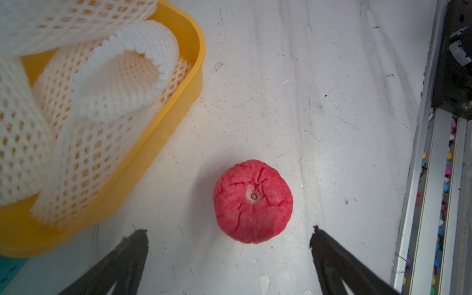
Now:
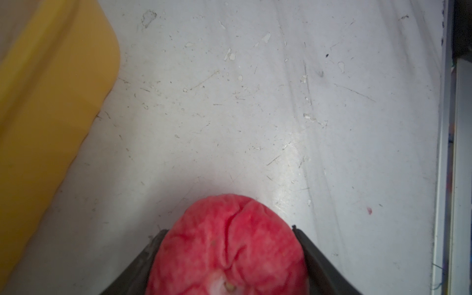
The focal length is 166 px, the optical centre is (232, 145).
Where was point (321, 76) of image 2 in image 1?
[320, 108]
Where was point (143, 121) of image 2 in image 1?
[207, 120]
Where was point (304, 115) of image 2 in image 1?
[305, 131]
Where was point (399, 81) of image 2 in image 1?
[380, 118]
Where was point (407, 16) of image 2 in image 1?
[392, 75]
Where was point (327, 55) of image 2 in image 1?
[325, 95]
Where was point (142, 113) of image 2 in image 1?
[208, 116]
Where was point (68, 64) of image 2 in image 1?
[190, 88]
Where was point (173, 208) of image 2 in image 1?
[217, 171]
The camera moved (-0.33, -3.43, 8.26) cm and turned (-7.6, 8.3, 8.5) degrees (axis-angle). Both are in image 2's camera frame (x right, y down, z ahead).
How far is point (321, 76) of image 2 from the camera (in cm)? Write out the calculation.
In image 1: (320, 108)
Lens distortion: small
Without the rotation = (320, 108) rotated by (7.6, -8.3, -8.5) degrees = (287, 76)
Parallax in x = 287 - 321 = -34 px
Pixels from centre = 287 - 232 = 55 px
Depth = (focal length * move right - pixels from centre * move ahead) / parallax = (166 * (-0.33) - 55 * 8.26) / (-34) = (-54.78 - 454.3) / (-34) = -509.08 / (-34) = 15.0 cm
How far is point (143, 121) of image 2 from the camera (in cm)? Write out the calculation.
In image 1: (207, 120)
Lens distortion: small
Without the rotation = (207, 120) rotated by (7.6, -8.3, -8.5) degrees = (175, 102)
Parallax in x = 175 - 143 = 32 px
Pixels from centre = 175 - 232 = -57 px
Depth = (focal length * move right - pixels from centre * move ahead) / parallax = (166 * (-0.33) - (-57) * 8.26) / 32 = (-54.78 - (-470.82)) / 32 = 416.04 / 32 = 13.0 cm
